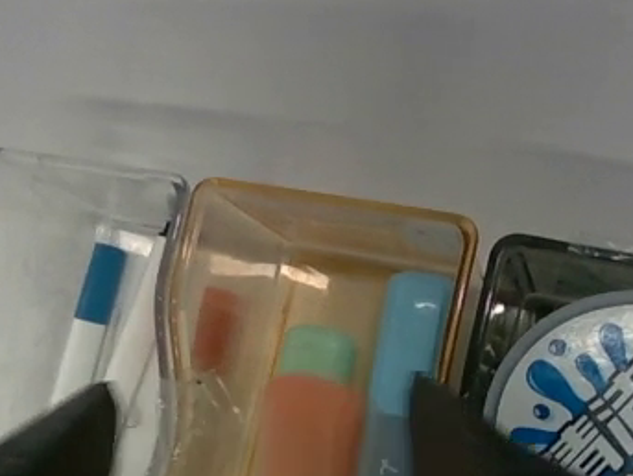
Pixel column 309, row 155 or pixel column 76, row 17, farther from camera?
pixel column 76, row 17
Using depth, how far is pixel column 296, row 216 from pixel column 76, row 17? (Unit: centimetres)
about 17.7cm
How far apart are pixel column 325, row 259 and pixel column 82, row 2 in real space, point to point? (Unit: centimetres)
about 17.4cm
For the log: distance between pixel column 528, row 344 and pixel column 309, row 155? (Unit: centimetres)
about 13.0cm
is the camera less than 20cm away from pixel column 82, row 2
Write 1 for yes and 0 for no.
0
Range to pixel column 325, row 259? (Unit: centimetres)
about 24.3cm
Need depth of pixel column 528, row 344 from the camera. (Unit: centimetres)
about 16.2cm
